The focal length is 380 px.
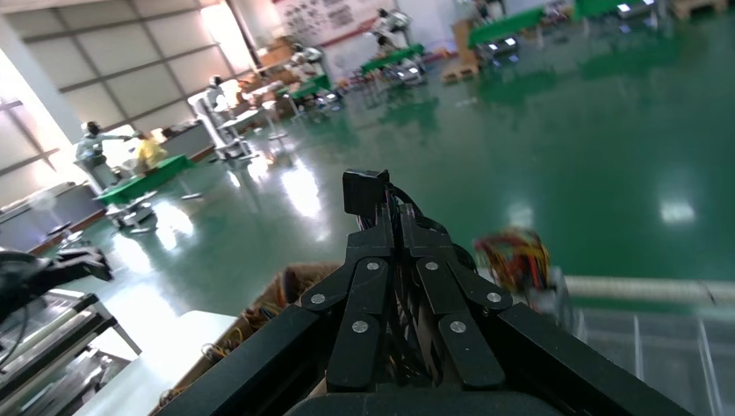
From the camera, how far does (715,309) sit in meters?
0.528

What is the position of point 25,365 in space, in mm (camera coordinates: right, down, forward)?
(-1138, 526, 1266)

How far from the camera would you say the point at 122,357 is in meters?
1.761

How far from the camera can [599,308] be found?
24.34 inches

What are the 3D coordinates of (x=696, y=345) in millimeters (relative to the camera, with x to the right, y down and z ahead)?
(475, 198, 542)

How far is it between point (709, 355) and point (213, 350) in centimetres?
74.7

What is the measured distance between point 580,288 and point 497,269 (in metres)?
0.178

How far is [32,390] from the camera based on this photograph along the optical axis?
1288 millimetres

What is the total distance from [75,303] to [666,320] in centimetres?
175.8

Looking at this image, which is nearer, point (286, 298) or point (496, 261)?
point (496, 261)

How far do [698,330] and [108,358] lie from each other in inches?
87.75

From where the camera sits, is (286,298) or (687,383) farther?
(286,298)

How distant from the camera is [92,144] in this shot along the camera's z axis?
602.2cm

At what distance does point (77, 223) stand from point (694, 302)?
8663 millimetres

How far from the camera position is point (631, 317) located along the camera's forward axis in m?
0.585

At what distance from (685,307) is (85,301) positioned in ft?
5.730

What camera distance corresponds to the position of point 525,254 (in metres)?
0.518

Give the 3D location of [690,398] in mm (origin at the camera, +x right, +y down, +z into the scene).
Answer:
(421, 248, 489)

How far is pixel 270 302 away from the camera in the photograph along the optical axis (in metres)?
0.760

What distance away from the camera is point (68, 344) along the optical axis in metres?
1.349
